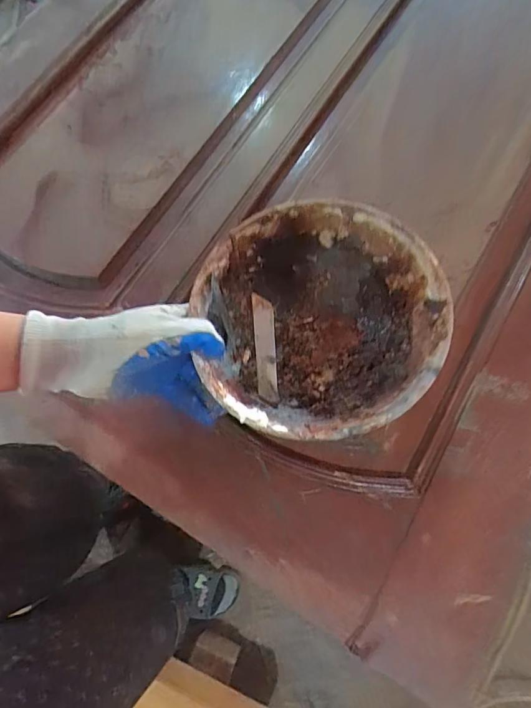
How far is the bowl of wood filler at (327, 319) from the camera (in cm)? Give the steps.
Edges: (189, 309), (453, 309)
Physical size ≈ 23.3 cm
Size in the image = 453 − 189 = 264 px
Focal length ≈ 430 px
Distance from the camera = focal length × physical size ÷ size in the image = 430 × 23.3 ÷ 264 = 38.0 cm
